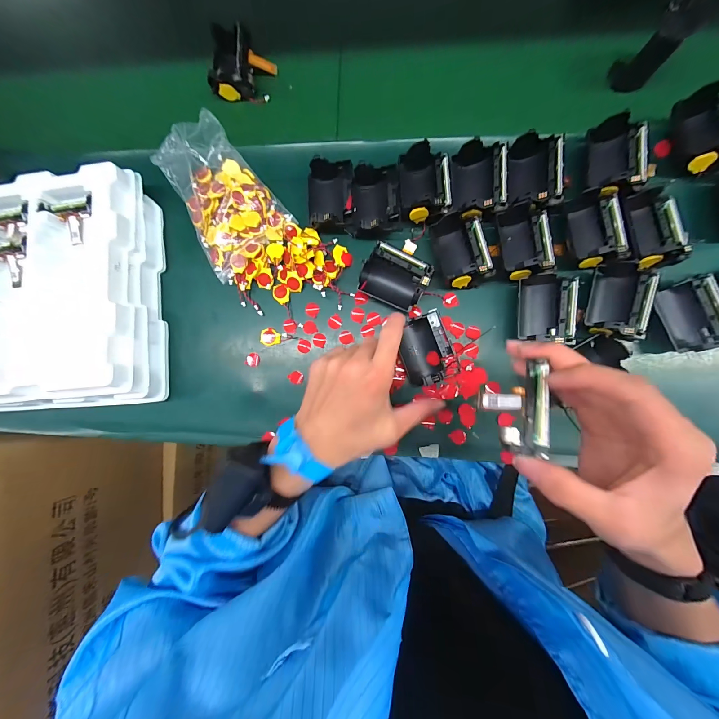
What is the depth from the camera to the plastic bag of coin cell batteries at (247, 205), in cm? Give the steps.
Opposite edges: (175, 124), (321, 290)
Physical size parallel to the image plane ≈ 25.1 cm
Size in pixels = √((321 - 175)² + (290 - 124)²) = 221 px
Focal length ≈ 310 px
Distance = focal length · physical size / size in pixels = 310 · 25.1 / 221 = 35.2 cm
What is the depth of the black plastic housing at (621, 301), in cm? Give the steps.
Opposite edges: (630, 261), (612, 333)
Physical size parallel to the image plane ≈ 7.4 cm
Size in pixels = √((630 - 612)² + (333 - 261)²) = 74 px
Distance = focal length · physical size / size in pixels = 310 · 7.4 / 74 = 31.0 cm
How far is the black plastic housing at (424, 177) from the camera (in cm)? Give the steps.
Opposite edges: (420, 140), (426, 222)
Physical size parallel to the image plane ≈ 8.9 cm
Size in pixels = √((426 - 420)² + (222 - 140)²) = 82 px
Distance = focal length · physical size / size in pixels = 310 · 8.9 / 82 = 33.6 cm
